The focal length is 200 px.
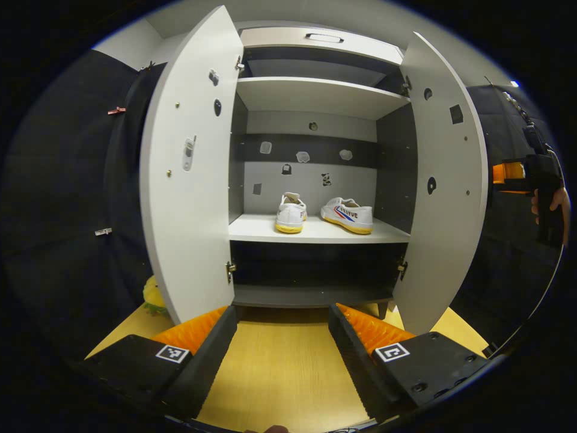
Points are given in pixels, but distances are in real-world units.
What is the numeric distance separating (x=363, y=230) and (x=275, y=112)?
56.5 cm

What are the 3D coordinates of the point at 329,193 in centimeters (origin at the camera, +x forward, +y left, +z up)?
(66.9, -14.7, 9.3)

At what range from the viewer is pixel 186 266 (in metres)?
0.227

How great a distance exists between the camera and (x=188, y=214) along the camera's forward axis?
0.235 metres

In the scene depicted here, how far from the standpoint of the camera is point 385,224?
0.558 metres

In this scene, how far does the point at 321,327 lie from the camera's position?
46.2cm

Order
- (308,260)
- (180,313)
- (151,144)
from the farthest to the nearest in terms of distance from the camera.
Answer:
1. (308,260)
2. (180,313)
3. (151,144)

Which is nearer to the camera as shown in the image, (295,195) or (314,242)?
(314,242)

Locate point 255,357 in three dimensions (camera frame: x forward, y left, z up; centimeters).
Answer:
(33.7, 7.4, -38.4)

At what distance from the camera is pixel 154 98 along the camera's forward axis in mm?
126

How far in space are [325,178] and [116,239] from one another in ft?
3.332

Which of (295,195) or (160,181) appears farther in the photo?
(295,195)

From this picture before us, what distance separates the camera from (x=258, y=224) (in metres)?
0.518

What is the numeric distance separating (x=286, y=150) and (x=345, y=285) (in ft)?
1.774

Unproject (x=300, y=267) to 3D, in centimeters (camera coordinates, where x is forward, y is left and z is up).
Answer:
(62.7, -4.1, -19.5)

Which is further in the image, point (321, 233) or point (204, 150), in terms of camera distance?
point (321, 233)

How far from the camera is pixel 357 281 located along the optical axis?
0.525 m

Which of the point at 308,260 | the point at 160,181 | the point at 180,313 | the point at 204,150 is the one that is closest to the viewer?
the point at 160,181

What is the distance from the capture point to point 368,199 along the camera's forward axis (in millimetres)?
669

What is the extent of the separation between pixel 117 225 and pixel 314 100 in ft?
3.412

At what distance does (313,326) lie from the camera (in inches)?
18.29

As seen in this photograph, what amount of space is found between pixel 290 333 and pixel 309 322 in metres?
0.075

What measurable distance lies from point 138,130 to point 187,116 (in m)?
0.798
